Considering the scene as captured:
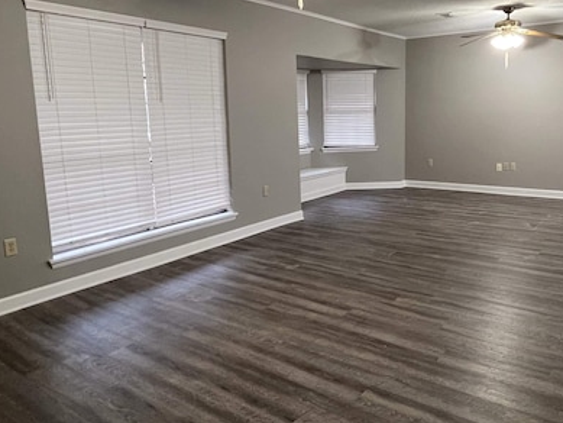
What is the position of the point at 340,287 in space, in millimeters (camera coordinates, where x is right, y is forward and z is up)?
(473, 3516, -583)

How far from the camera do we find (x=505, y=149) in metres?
6.68

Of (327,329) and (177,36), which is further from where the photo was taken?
(177,36)

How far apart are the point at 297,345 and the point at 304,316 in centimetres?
38

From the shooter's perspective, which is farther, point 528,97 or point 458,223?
point 528,97

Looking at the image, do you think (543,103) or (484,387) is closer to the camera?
(484,387)

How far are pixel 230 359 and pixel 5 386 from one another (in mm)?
1114

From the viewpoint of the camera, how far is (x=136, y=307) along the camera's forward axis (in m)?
3.37

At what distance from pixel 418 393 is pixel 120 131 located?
3.07m

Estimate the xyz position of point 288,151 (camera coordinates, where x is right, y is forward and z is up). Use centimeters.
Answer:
(10, 543, 73)

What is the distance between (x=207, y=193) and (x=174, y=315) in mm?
1737

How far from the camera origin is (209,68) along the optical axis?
176 inches

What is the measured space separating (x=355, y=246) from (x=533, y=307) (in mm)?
1868

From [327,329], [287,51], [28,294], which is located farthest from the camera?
[287,51]

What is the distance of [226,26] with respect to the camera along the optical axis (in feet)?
14.8

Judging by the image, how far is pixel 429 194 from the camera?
275 inches

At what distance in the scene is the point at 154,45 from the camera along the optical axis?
13.2ft

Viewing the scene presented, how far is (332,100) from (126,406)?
6158mm

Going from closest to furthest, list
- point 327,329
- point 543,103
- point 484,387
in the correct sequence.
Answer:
point 484,387, point 327,329, point 543,103

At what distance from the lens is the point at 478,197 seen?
666 centimetres

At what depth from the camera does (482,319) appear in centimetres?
284

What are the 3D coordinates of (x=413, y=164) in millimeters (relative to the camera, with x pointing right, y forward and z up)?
(2321, 7678, 830)

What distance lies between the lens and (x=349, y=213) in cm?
599
